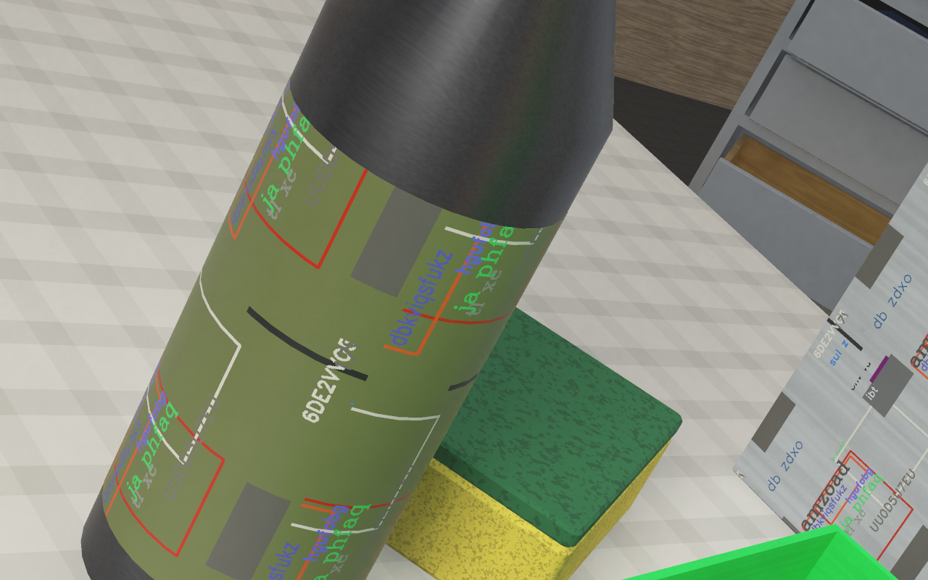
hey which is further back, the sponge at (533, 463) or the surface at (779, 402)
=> the surface at (779, 402)
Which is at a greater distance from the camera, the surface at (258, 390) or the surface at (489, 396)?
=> the surface at (489, 396)
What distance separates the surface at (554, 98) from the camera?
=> about 377mm
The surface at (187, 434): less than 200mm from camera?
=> no
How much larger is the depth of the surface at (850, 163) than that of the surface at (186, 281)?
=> about 1648mm
